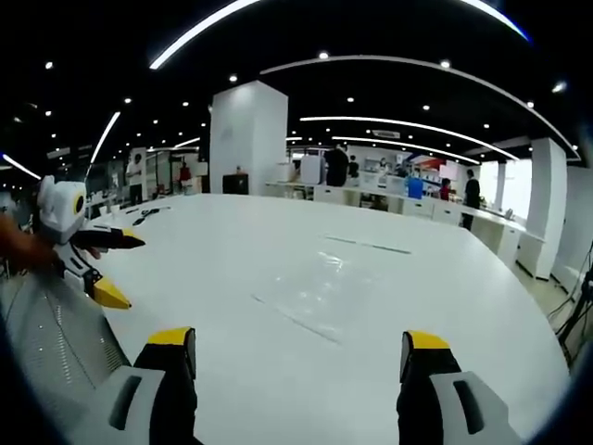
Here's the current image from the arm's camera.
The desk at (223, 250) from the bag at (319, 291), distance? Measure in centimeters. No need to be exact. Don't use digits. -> Twenty-nine centimetres
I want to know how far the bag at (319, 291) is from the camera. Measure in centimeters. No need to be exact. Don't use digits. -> Thirty-four centimetres
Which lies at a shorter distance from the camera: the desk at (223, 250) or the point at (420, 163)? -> The desk at (223, 250)
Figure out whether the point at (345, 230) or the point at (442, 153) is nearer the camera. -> The point at (345, 230)
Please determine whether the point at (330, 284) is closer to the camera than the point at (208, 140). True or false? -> True
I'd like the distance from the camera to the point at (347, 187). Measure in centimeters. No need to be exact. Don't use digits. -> Two hundred forty-five centimetres
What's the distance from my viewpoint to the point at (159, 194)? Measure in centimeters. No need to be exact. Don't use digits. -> Four hundred eighty centimetres
